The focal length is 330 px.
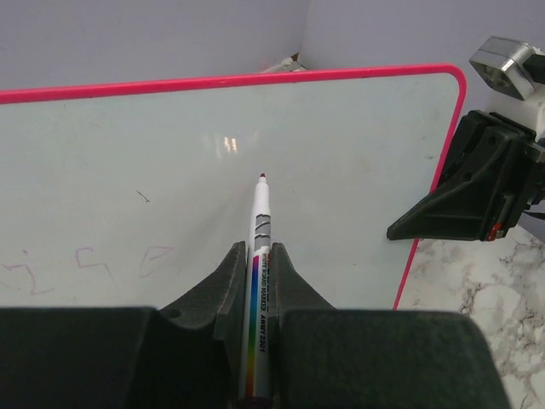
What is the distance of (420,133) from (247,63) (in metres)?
0.485

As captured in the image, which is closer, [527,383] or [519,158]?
[519,158]

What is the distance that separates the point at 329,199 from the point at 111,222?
0.517 feet

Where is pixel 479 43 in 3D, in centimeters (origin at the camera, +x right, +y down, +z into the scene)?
(30.7, -24.8, 49.7)

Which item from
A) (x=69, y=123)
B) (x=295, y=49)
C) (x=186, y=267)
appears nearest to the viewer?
(x=69, y=123)

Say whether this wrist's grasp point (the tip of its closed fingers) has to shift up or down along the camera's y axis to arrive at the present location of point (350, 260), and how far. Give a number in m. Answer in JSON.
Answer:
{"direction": "down", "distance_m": 0.029}

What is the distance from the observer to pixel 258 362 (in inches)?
3.72

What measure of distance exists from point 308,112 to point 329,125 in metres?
0.020

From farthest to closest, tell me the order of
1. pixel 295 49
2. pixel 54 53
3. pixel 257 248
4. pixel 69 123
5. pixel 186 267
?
pixel 295 49 > pixel 54 53 > pixel 186 267 > pixel 69 123 > pixel 257 248

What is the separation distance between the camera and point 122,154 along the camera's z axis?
0.631ft

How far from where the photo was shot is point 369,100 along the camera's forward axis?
0.737 ft

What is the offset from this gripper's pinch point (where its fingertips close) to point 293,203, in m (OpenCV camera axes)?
(0.020, -0.023, 0.104)

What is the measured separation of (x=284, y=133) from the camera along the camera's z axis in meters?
0.218

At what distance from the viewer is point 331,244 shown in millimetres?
291

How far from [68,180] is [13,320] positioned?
183 mm

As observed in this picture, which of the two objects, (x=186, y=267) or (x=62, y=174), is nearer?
(x=62, y=174)

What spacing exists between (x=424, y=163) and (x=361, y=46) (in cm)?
45.6

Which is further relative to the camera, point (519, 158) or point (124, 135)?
point (519, 158)

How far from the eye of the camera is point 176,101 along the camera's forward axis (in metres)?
0.187

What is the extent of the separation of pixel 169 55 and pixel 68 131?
0.384 metres

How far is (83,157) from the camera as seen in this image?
0.186 m

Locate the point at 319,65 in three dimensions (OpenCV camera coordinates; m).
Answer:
(0.098, -0.316, 0.733)

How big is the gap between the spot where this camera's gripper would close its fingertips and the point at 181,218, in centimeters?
9.8

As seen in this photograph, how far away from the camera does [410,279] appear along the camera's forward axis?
0.461 metres

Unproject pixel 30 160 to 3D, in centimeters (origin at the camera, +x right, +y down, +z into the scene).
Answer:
(-13.3, -2.6, 17.9)

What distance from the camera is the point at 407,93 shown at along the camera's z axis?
0.231 metres

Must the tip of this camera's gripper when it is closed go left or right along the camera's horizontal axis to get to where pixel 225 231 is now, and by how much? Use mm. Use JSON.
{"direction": "left", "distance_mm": 30}
